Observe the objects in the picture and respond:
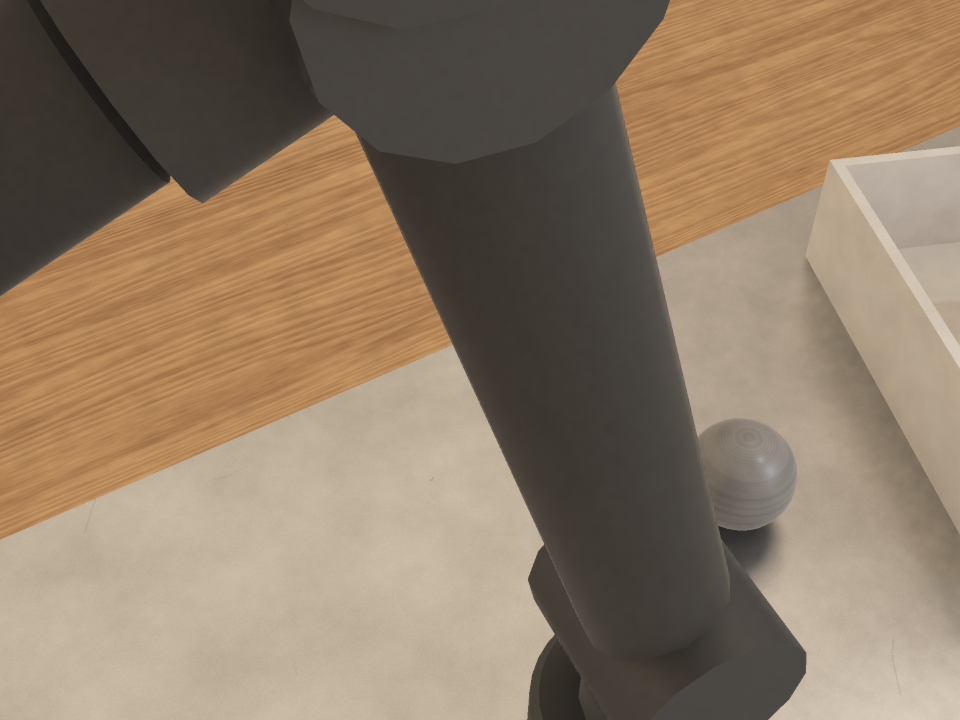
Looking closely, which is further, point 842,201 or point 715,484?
point 842,201

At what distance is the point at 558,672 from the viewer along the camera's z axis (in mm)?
559

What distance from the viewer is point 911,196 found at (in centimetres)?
78.3

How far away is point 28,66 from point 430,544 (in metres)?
0.452

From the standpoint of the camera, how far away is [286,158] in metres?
2.409

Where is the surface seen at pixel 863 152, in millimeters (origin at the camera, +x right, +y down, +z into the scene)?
(735, -397, 2441)

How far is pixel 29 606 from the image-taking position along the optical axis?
2.039 feet

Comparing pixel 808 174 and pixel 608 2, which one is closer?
pixel 608 2

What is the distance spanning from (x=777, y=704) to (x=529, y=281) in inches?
11.04

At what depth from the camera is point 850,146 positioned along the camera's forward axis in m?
2.454

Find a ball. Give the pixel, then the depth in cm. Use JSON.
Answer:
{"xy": [747, 472], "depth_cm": 62.0}

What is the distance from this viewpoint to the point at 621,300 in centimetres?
31.7

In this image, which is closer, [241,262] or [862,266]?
[862,266]

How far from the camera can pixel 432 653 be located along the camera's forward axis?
1.986ft

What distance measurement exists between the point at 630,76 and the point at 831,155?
449mm

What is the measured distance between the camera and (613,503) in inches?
14.94

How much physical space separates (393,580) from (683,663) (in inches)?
8.26

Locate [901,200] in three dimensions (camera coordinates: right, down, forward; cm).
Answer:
(25.9, -9.8, 78.4)
